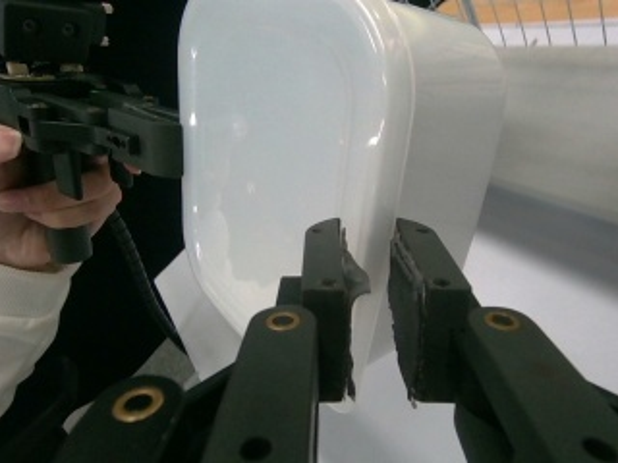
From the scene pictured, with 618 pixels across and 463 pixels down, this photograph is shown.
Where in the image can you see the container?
(292,145)

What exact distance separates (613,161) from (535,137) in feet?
0.209

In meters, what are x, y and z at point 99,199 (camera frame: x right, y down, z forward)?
(-0.127, -0.019, 0.261)

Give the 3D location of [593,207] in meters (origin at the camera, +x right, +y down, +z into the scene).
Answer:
(0.184, -0.016, 0.260)

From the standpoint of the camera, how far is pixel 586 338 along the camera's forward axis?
0.752 feet

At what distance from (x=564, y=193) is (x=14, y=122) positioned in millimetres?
322

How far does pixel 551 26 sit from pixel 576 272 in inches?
10.57

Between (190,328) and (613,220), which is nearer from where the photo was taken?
(613,220)

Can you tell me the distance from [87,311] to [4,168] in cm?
118.5

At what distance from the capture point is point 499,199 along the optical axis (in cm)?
32.1

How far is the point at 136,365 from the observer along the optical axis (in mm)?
1430

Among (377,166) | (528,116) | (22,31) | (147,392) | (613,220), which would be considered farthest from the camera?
(528,116)

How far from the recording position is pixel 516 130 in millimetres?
341

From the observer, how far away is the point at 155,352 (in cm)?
149.3

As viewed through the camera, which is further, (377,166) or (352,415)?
(352,415)

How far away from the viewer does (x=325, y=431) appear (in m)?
0.290

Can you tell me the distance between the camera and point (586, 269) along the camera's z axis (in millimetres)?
251

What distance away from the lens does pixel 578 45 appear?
363 mm
